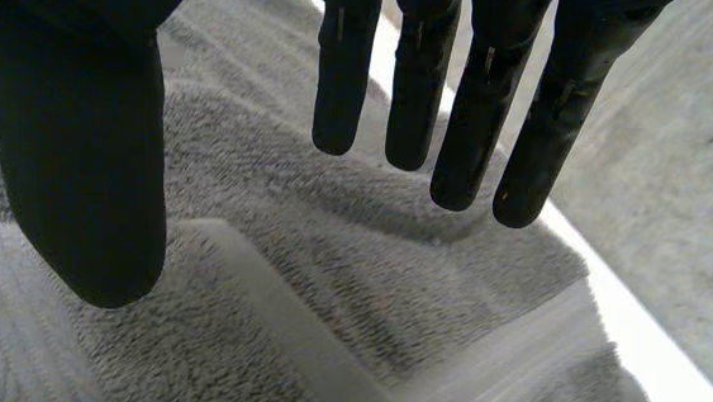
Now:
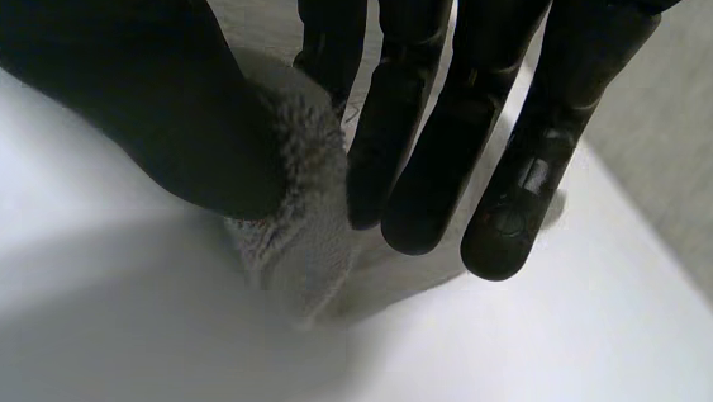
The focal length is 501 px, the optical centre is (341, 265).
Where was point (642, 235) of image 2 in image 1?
out of view
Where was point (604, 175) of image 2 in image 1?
out of view
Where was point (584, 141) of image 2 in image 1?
[698, 367]
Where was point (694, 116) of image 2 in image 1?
out of view
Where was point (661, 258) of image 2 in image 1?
out of view
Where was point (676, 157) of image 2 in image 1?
out of view
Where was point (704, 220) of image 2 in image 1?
out of view
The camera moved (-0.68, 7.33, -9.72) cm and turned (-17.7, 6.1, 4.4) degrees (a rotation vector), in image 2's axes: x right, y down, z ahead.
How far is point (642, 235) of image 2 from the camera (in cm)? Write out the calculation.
In image 1: out of view, so can't triangulate
Depth by eye ≈ 58.0 cm
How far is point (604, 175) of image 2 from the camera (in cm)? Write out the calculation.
In image 1: out of view, so can't triangulate
Depth by eye ≈ 60.5 cm
